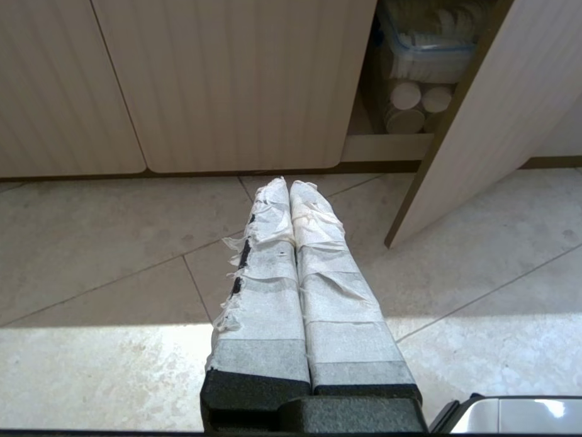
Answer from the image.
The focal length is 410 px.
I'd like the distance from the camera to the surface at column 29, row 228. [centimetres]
85.1 centimetres.
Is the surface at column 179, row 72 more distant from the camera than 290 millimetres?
Yep.
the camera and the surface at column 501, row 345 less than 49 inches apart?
Yep.
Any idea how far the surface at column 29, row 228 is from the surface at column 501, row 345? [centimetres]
98.4 centimetres.
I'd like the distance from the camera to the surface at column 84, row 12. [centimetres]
58.5 centimetres.
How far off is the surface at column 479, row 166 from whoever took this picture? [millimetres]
782 millimetres.
